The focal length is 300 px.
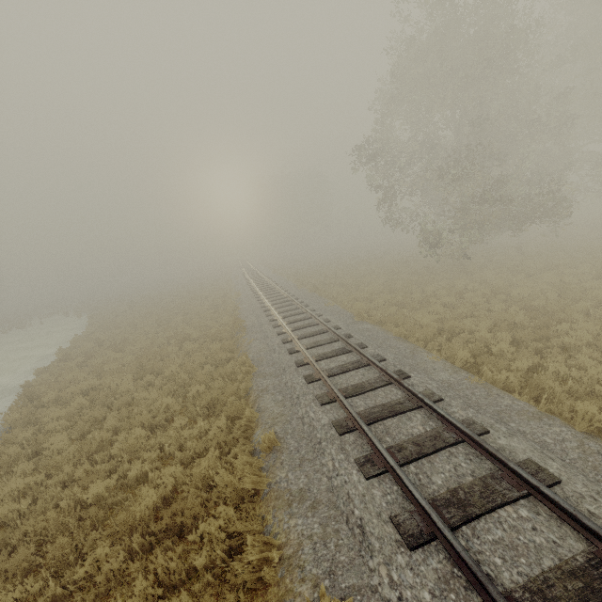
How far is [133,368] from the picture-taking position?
13.3m

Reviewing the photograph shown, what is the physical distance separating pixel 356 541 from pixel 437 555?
107cm

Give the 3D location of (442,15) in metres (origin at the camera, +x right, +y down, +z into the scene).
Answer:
(8.47, -17.07, 18.00)

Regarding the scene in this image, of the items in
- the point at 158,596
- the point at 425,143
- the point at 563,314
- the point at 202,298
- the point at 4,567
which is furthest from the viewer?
the point at 202,298

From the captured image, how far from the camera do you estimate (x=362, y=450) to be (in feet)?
18.7

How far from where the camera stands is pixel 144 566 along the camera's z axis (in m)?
4.85

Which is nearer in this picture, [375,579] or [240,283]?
[375,579]

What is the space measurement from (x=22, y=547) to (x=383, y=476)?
21.3 feet

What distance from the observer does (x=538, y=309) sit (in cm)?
1196

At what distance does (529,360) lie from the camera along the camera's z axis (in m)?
8.40

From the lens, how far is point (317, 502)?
496 centimetres

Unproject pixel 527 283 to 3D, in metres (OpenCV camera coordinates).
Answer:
(10.72, -0.82, 14.27)

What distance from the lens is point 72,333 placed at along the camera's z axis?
27.2m

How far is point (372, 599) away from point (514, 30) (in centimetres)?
2582

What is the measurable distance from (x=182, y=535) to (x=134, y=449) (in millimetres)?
2840

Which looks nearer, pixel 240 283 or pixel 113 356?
pixel 113 356

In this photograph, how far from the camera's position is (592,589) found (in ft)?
10.3

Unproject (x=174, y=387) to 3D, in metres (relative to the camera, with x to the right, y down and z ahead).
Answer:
(-4.57, 3.11, 10.88)

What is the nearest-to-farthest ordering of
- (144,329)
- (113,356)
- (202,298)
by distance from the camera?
(113,356)
(144,329)
(202,298)

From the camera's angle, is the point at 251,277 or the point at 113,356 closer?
the point at 113,356

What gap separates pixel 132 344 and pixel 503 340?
18220 millimetres
